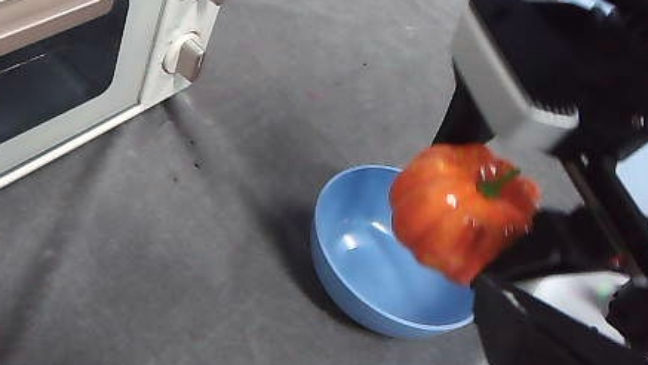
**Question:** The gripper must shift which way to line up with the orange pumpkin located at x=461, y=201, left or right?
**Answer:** right

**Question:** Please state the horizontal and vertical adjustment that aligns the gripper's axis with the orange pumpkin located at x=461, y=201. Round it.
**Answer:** 10 centimetres right; 6 centimetres down

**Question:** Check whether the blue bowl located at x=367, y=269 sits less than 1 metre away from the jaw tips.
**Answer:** yes

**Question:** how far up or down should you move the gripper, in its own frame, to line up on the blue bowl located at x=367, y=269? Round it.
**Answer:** 21 centimetres down

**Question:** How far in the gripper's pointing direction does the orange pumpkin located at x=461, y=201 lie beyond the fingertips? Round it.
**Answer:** about 16 centimetres

